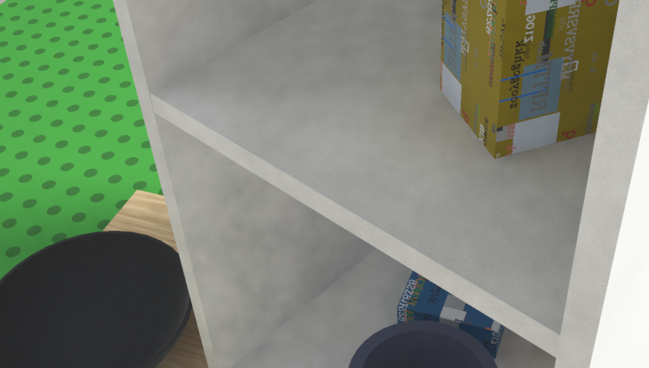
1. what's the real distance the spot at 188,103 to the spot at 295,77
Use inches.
2 in.
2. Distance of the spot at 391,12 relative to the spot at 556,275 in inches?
8 in.
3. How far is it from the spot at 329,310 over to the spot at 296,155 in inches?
10 in.
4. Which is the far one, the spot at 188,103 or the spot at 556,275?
The spot at 188,103.
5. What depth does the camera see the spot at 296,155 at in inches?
15 in.
